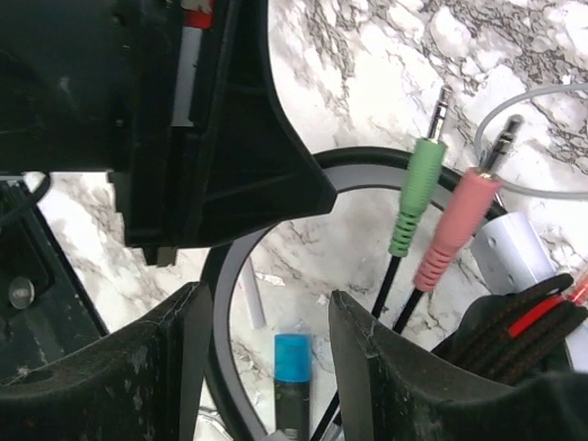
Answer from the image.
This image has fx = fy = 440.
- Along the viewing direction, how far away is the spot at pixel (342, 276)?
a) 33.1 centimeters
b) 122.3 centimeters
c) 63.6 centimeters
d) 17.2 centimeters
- a) 33.1 centimeters
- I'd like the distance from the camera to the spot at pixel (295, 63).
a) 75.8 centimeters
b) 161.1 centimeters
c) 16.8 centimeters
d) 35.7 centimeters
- d) 35.7 centimeters
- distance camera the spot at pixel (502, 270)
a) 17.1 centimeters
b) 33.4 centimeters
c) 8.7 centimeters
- a) 17.1 centimeters
